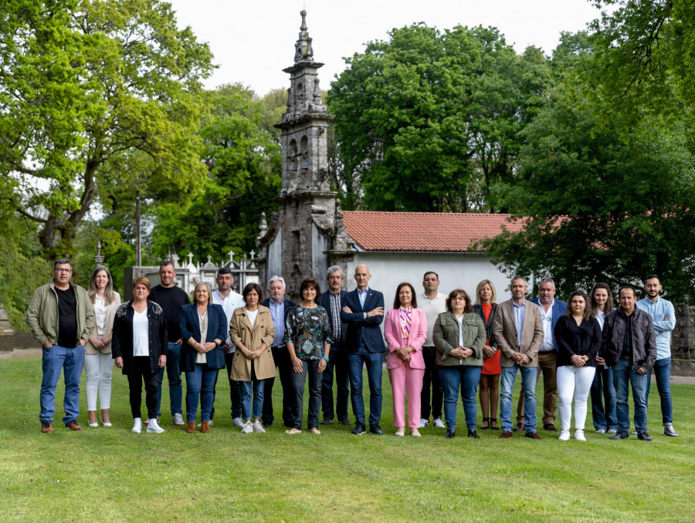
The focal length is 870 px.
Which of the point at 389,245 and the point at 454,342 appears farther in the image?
the point at 389,245

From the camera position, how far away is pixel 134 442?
9.11 metres

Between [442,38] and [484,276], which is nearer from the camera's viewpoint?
[484,276]

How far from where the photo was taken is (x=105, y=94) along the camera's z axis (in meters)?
30.1

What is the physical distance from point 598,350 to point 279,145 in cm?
4239

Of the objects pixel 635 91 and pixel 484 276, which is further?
pixel 484 276

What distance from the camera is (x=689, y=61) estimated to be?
48.0 ft

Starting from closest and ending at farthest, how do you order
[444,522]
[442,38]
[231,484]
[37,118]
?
[444,522] < [231,484] < [37,118] < [442,38]

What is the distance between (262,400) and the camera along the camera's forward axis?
10109mm

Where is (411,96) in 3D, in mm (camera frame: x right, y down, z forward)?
(3016, -7749, 40469)

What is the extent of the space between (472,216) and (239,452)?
27.1 metres

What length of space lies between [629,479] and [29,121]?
23.1 metres

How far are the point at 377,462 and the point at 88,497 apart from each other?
8.96 ft

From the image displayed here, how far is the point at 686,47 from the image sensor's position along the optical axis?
15031mm

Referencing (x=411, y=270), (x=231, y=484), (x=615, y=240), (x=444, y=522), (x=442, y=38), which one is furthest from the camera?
(x=442, y=38)

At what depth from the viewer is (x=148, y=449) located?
28.6 ft

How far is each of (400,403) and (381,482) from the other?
8.67 ft

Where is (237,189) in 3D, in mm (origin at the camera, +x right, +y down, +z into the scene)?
(-6297, -4131, 49500)

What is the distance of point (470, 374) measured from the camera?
982 cm

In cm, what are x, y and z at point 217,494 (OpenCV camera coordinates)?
(-103, 184, 683)

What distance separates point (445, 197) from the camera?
44312 millimetres

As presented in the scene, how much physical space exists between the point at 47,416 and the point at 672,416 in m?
8.41

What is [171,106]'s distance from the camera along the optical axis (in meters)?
32.2
